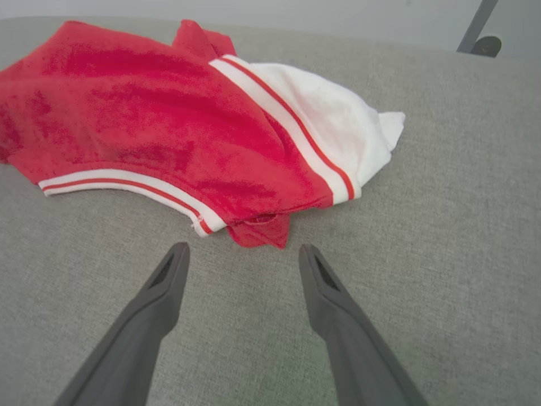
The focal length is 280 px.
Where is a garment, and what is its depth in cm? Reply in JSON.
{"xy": [231, 137], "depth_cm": 18.1}
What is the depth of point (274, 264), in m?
0.185
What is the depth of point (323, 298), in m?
0.084
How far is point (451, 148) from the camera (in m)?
0.215
